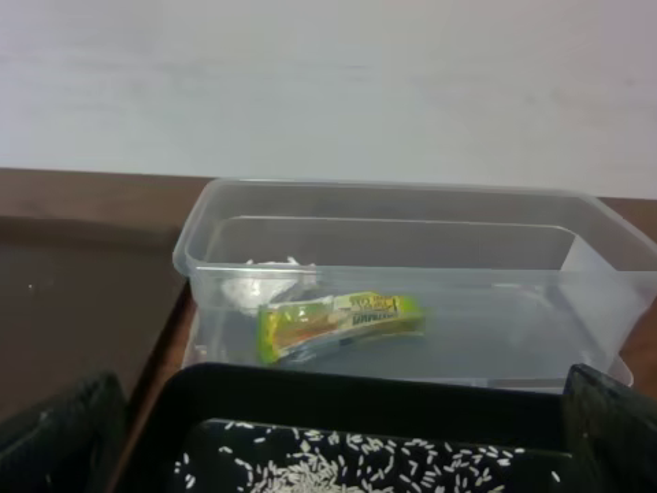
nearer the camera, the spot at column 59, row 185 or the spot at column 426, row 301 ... The spot at column 426, row 301
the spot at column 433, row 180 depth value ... 24.1 in
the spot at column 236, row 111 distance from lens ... 22.2 in
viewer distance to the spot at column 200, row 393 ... 10.6 in
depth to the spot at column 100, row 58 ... 20.9 in
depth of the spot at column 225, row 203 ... 13.6 in
